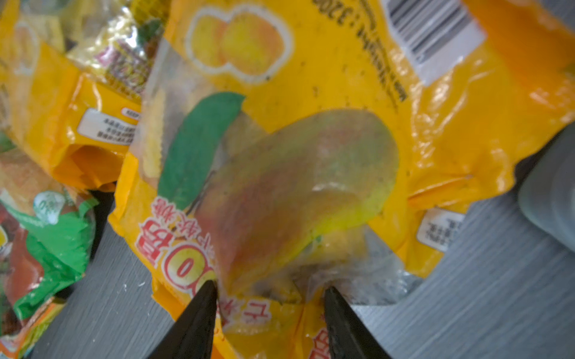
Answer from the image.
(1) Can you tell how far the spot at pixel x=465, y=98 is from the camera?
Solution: 6.3 cm
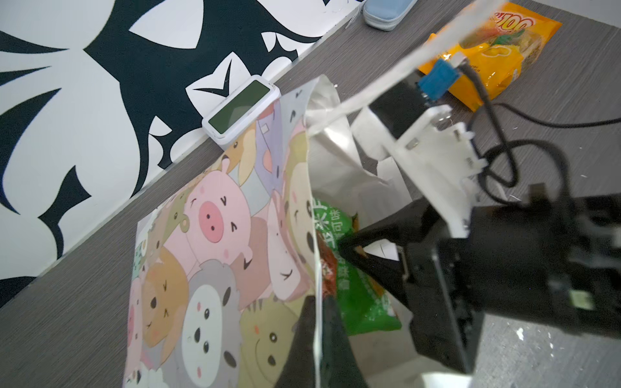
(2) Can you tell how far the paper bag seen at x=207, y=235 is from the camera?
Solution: 17.9 cm
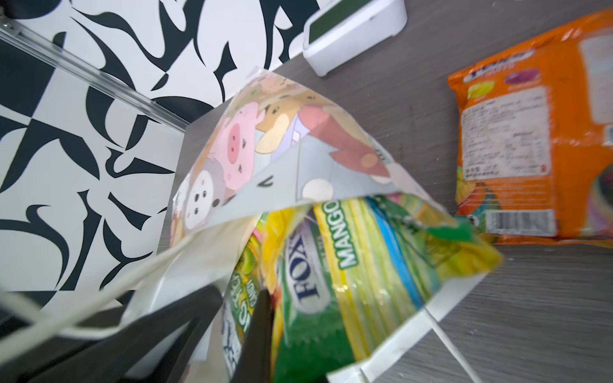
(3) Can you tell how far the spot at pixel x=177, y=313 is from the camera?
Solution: 11.2 cm
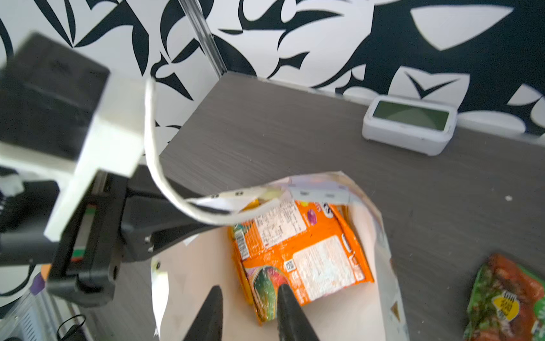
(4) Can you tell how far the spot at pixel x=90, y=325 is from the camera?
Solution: 41.8 cm
